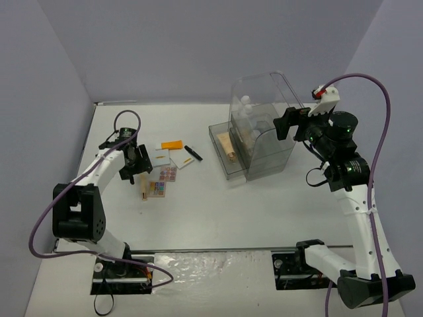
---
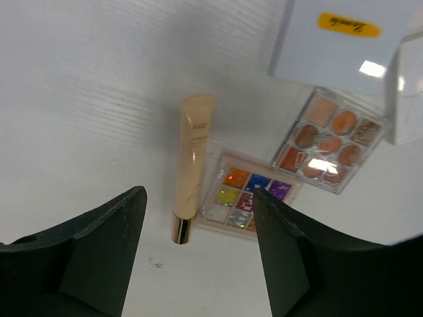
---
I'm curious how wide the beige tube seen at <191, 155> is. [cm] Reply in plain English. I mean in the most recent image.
I'd put it at 1.9 cm.
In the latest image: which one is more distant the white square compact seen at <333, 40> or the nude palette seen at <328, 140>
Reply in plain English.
The nude palette is further.
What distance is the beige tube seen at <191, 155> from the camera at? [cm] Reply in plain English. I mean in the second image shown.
Its depth is about 18.4 cm.
